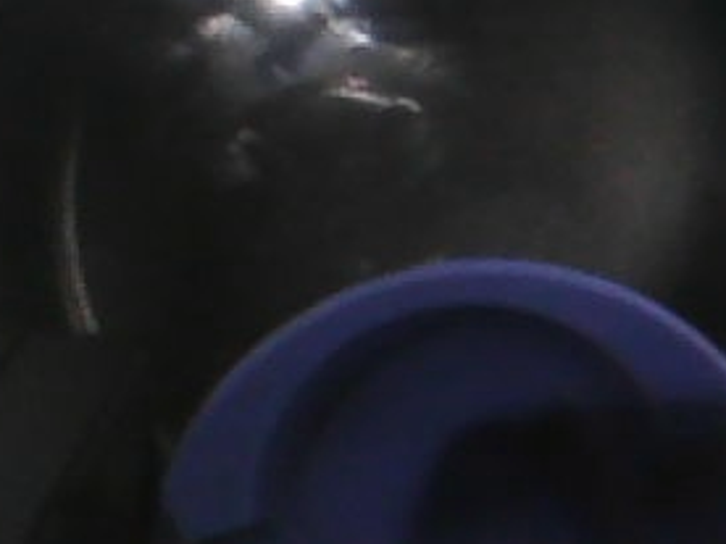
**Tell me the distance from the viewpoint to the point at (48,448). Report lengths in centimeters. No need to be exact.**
10

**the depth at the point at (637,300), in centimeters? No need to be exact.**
12

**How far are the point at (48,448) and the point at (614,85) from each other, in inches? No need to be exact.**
6

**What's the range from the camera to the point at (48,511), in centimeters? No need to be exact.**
9

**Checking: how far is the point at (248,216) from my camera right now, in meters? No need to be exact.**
0.24

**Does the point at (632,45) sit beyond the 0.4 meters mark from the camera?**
No.

